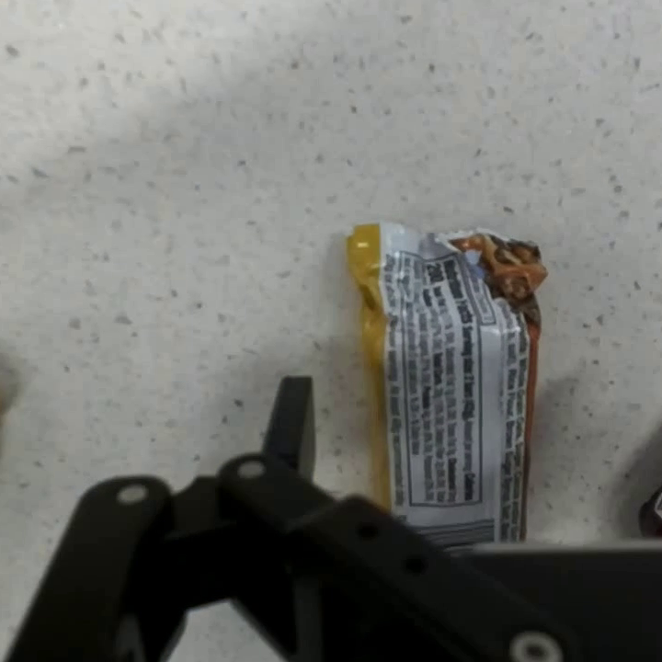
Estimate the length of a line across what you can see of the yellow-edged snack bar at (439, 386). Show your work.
Physical span ≈ 4.2 cm
Edge pixels: (370, 381), (534, 394)
Apparent span = sqrt((534 - 370)^2 + (394 - 381)^2) = 165 px
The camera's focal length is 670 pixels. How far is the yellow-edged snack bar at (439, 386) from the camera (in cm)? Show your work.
Distance from the camera = focal length * physical span / apparent span = 670 * 4.2 / 165 = 17.1 cm
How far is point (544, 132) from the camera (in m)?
0.168
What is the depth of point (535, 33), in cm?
15.8
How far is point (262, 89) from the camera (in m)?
0.157
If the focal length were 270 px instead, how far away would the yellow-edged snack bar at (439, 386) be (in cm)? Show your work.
Distance from the camera = focal length * physical span / apparent span = 270 * 4.2 / 165 = 6.9 cm
